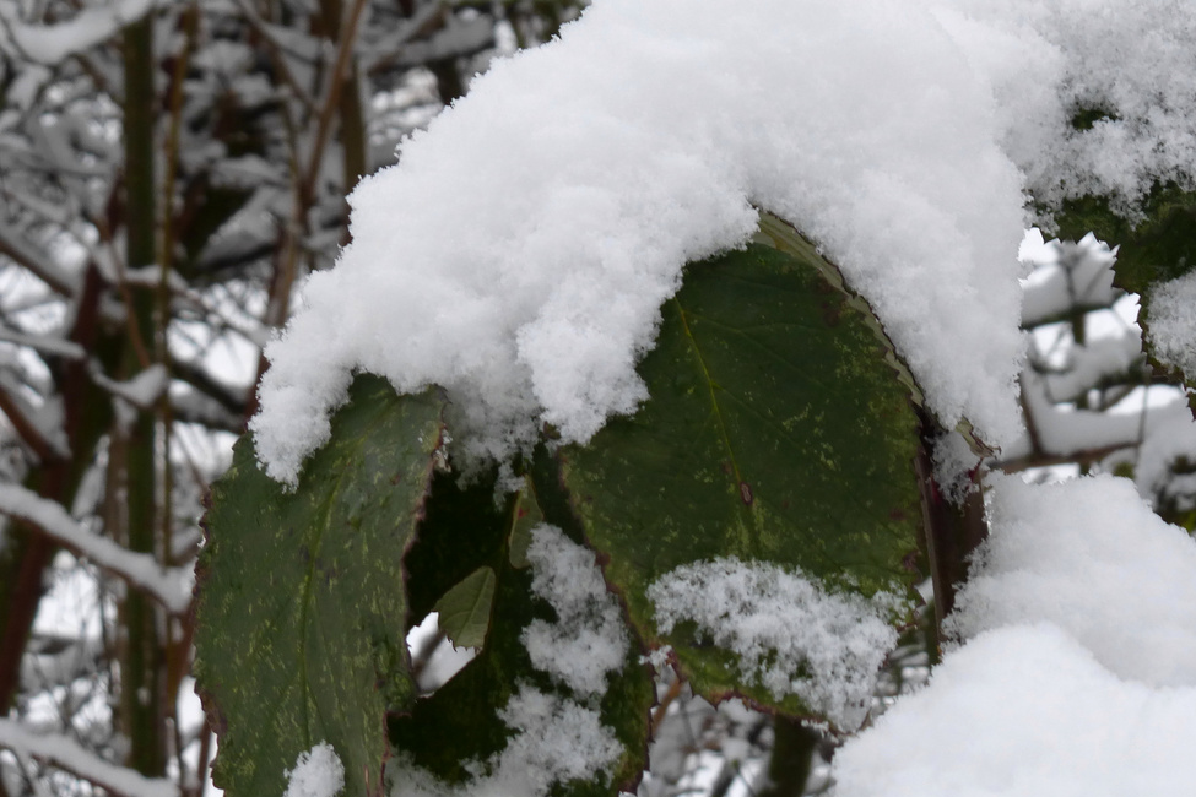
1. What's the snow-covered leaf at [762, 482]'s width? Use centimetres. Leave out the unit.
5.1
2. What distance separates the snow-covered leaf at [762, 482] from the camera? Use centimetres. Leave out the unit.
20.2
